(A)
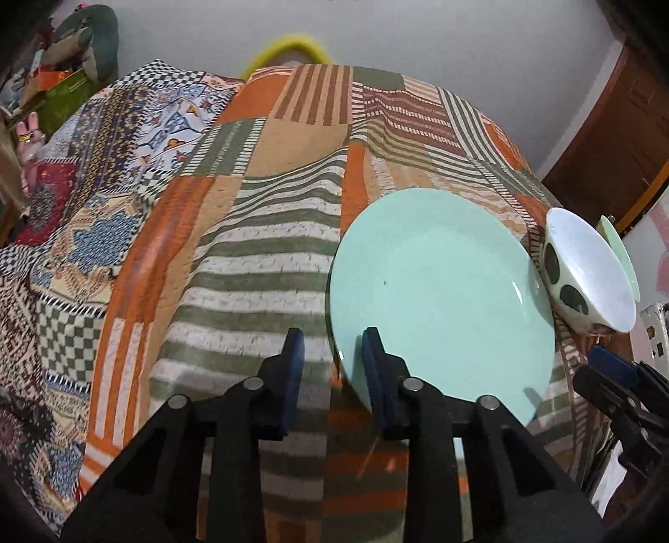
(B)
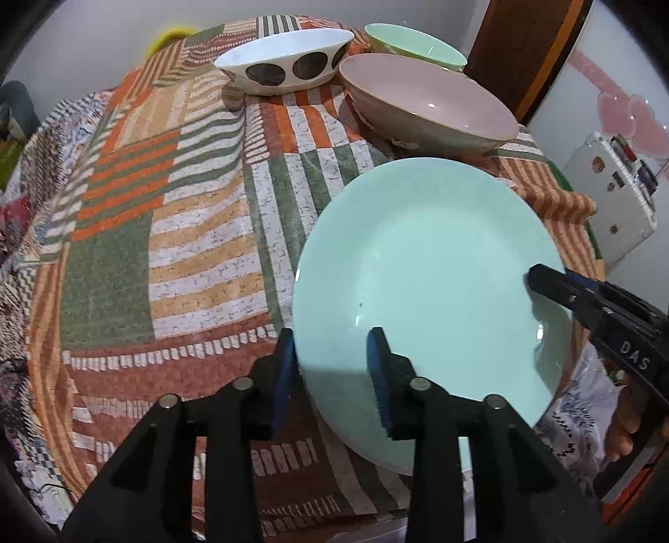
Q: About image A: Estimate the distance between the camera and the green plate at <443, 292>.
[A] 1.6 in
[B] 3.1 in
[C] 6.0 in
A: [C]
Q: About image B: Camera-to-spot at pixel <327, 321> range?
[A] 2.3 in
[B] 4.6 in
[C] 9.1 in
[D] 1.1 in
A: [B]
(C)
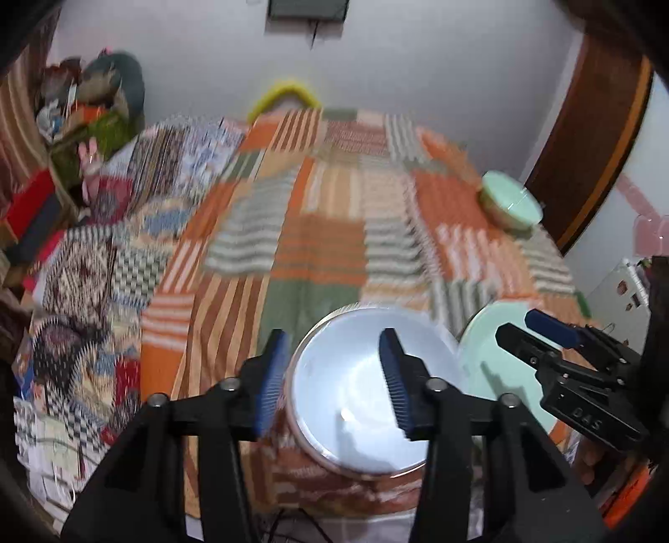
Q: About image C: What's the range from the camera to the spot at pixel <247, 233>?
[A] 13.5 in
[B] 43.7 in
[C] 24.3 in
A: [A]
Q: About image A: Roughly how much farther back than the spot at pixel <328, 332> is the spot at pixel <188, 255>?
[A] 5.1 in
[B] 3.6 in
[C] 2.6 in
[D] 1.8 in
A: [C]
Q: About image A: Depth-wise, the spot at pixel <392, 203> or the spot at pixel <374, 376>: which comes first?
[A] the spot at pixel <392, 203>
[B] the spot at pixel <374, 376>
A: [B]
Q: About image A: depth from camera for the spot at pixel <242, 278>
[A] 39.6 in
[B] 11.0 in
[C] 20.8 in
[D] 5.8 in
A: [D]
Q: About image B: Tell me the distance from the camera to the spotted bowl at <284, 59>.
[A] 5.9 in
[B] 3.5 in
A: [A]
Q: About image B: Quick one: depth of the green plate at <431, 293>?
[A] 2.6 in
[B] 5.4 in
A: [B]
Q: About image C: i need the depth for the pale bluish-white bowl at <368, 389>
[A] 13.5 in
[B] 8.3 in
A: [B]
